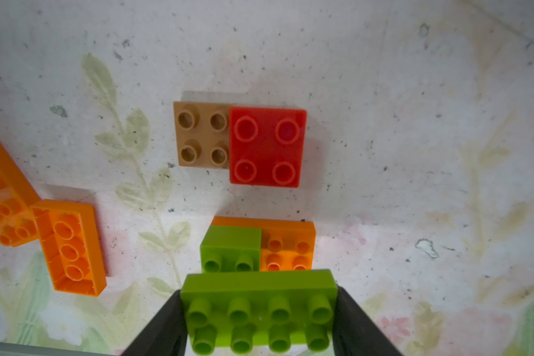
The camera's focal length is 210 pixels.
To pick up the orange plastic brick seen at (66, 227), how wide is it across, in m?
0.035

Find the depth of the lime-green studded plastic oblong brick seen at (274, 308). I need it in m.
0.081

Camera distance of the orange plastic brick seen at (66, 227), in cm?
13.2

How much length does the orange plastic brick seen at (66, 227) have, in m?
0.065

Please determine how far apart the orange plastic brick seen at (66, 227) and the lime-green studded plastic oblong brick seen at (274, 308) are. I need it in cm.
13.9

